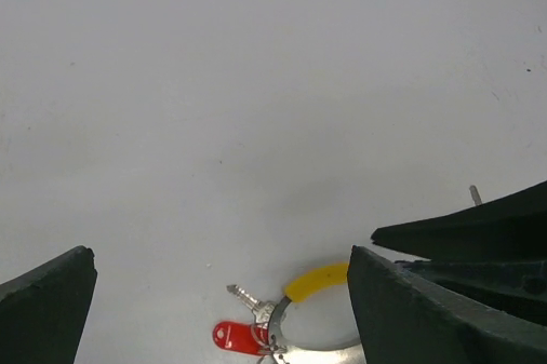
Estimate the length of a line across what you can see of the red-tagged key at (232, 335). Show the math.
Actual span ≈ 3.6 cm
Endpoints: (213, 332), (256, 340)
Span in pixels = √((256 - 213)² + (340 - 332)²) = 44 px
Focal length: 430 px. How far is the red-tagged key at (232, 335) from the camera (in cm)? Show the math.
Depth = focal length × actual span / span in pixels = 430 × 3.6 / 44 = 35.2 cm
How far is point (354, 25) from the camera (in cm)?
48.5
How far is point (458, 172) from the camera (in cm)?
43.8
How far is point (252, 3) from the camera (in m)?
0.468
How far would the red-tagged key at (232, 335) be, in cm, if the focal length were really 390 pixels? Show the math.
Depth = focal length × actual span / span in pixels = 390 × 3.6 / 44 = 31.9 cm
